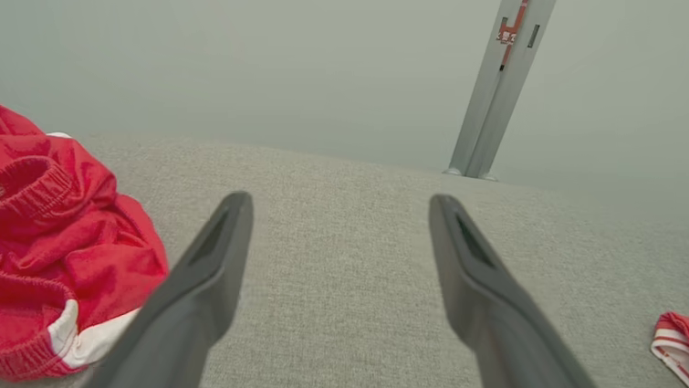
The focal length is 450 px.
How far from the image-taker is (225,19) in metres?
0.677

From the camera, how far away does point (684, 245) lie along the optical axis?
42.9cm

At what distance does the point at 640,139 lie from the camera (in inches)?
30.38

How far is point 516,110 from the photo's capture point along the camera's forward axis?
751 mm

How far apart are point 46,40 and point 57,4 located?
0.065 m

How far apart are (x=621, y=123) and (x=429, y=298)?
25.46 inches

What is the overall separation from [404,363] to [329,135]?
1.841 ft

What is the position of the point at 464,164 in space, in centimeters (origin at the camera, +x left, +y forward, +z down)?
(-21.4, 80.2, -5.3)

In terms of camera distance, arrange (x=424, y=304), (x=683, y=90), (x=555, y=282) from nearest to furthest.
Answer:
(x=424, y=304) < (x=555, y=282) < (x=683, y=90)

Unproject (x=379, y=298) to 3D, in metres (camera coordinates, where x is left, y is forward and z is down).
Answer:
(-0.022, 0.287, 0.067)

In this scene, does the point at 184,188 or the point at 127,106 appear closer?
the point at 184,188

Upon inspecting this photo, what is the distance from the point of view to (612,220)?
448 millimetres

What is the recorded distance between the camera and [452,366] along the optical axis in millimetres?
253

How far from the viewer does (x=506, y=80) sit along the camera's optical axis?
0.726m

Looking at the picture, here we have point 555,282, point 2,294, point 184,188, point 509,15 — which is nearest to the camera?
point 2,294

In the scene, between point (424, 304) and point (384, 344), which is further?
point (424, 304)

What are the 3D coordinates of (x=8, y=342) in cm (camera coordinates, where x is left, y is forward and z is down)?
(16.9, 21.6, 7.5)

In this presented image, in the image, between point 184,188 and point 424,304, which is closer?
point 424,304

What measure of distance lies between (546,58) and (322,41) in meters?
0.353

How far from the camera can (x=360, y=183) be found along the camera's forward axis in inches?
16.81

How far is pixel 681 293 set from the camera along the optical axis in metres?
0.351

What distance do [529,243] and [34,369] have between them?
348 mm

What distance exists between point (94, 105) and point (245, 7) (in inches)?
12.62
